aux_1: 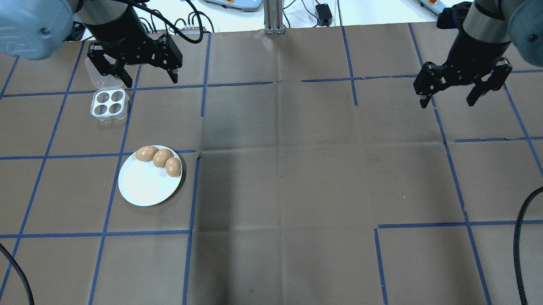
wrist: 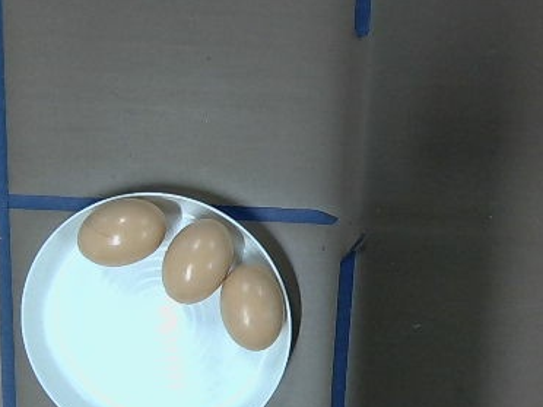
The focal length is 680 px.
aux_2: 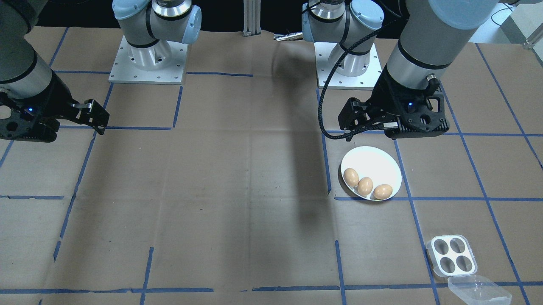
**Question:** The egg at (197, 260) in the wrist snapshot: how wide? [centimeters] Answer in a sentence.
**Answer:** The egg at (197, 260) in the wrist snapshot is roughly 5.5 cm across.

